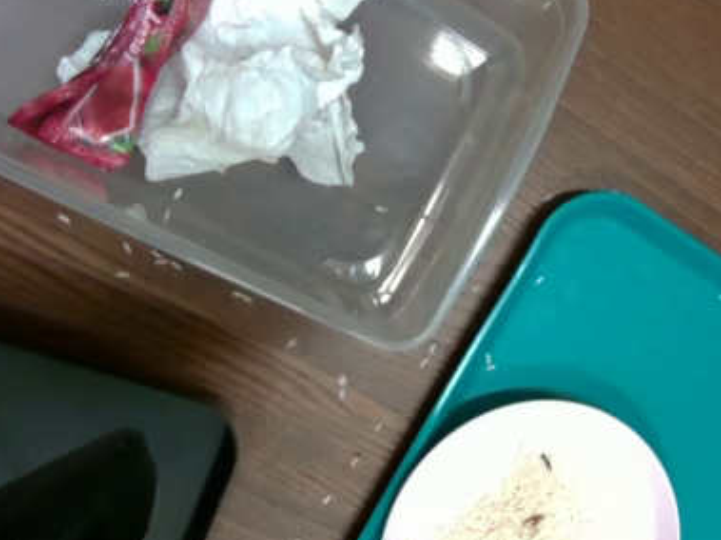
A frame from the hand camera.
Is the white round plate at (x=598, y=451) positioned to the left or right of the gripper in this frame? right
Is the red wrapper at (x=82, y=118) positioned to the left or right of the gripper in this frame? left
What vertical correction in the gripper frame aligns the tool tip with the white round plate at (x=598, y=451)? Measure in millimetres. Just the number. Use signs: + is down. 212
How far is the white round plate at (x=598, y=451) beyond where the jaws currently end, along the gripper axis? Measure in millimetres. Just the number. 216
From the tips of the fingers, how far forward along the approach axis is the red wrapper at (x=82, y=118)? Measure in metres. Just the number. 0.217
